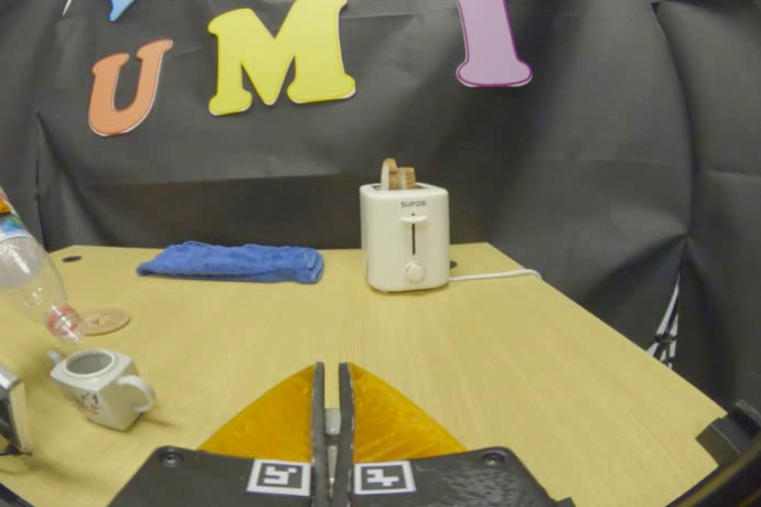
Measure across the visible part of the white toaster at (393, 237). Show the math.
Real size ~ 12.9 cm
Edge pixels: (360, 238), (447, 236)
Size in the image = sqrt((447 - 360)**2 + (238 - 236)**2) = 87 px
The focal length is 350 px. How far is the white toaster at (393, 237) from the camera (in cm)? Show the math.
Depth = focal length * real size / size in the image = 350 * 12.9 / 87 = 51.9 cm
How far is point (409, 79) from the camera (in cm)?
64.5
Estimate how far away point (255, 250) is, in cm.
69.8
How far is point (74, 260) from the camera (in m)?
0.694
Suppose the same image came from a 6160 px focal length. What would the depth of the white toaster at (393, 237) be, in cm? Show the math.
Depth = focal length * real size / size in the image = 6160 * 12.9 / 87 = 913.4 cm
